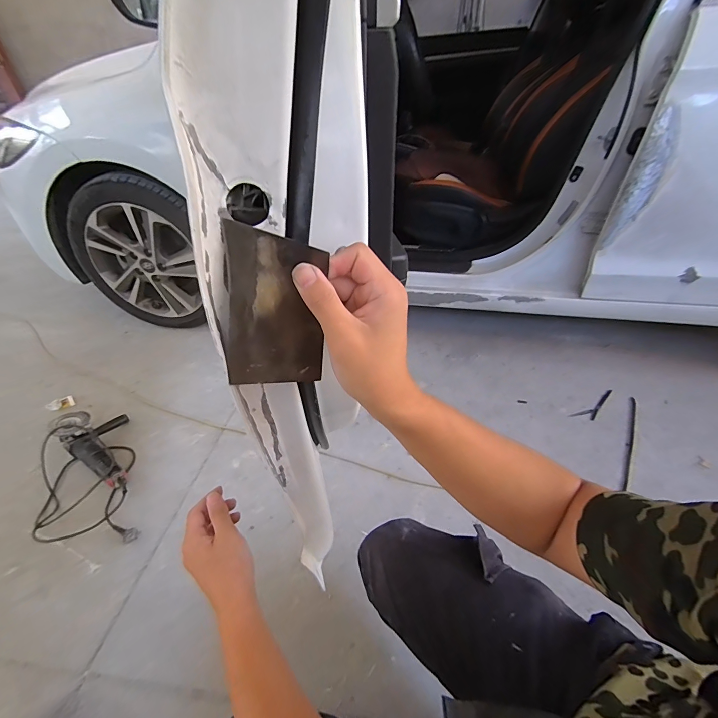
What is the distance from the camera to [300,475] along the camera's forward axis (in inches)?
16.81

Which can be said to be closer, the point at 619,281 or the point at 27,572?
the point at 27,572

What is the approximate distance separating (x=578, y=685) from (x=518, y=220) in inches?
47.13

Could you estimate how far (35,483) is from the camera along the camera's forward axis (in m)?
0.963

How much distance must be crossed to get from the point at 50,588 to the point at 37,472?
328 mm

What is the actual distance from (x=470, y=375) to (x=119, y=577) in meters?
1.160

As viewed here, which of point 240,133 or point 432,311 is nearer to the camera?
point 240,133

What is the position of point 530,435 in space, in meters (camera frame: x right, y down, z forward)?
(0.533, 0.240, 1.136)

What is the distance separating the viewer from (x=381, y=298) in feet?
0.857

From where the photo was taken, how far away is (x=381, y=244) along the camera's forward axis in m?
0.380

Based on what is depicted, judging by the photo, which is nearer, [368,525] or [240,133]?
[240,133]

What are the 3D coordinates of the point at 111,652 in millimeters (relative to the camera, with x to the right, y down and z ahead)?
(-487, 577, 717)

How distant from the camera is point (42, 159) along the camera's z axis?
1219mm

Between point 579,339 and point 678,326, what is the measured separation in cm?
30.8

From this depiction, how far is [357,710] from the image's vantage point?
26.43 inches

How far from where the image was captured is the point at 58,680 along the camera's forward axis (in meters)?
0.690

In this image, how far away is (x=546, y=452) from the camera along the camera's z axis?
110.4cm

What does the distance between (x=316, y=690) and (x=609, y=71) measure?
61.33 inches

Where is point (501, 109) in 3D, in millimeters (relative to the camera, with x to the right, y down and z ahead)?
(764, -1339, 1955)

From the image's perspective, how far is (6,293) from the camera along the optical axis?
1599mm

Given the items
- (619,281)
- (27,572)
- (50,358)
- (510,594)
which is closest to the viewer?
(510,594)

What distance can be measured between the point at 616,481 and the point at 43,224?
2.044m

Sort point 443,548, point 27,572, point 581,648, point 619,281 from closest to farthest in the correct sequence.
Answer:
point 581,648 < point 443,548 < point 27,572 < point 619,281
